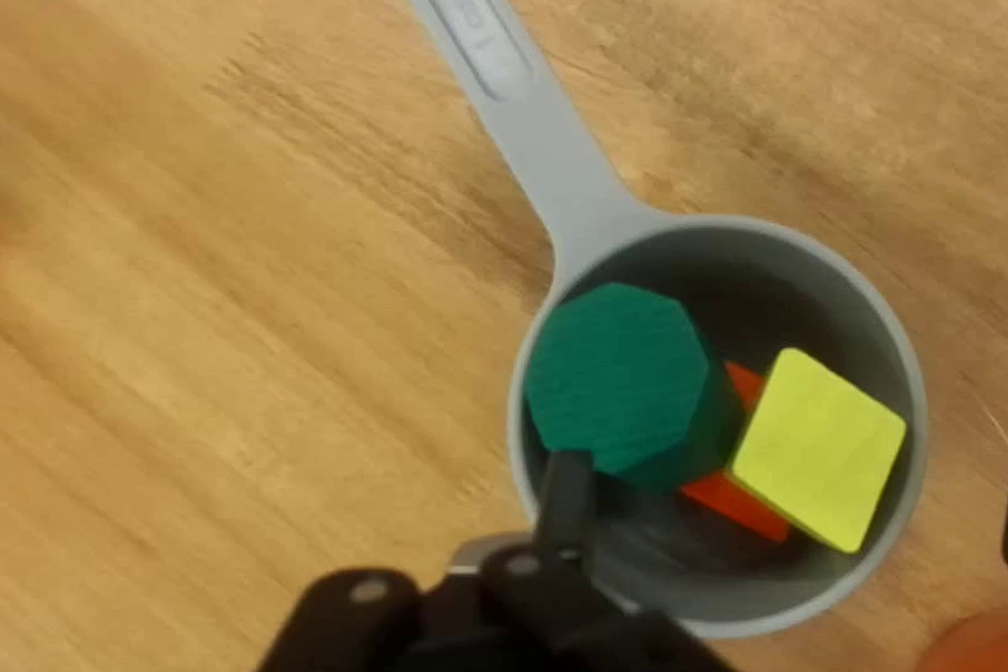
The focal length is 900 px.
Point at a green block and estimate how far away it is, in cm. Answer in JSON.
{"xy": [633, 399], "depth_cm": 17.7}
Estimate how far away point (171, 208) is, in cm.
25.5
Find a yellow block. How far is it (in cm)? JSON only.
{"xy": [824, 436], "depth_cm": 17.7}
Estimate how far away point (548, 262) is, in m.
0.25
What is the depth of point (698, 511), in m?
0.24
